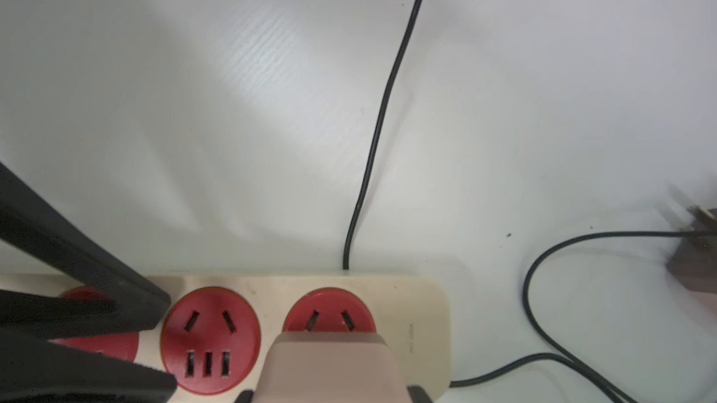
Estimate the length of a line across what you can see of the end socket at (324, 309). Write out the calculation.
True size ≈ 3.0 cm
Edges: (291, 309), (369, 310)
Size in the image = √((369 - 291)² + (310 - 309)²) = 78 px
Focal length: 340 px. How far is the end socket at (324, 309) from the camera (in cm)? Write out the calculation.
Distance = focal length · true size / size in the image = 340 · 3.0 / 78 = 13.1 cm
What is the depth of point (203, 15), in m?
0.168
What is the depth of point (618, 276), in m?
0.177
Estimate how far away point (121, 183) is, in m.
0.158
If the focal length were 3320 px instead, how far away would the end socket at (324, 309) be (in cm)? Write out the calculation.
Distance = focal length · true size / size in the image = 3320 · 3.0 / 78 = 127.7 cm
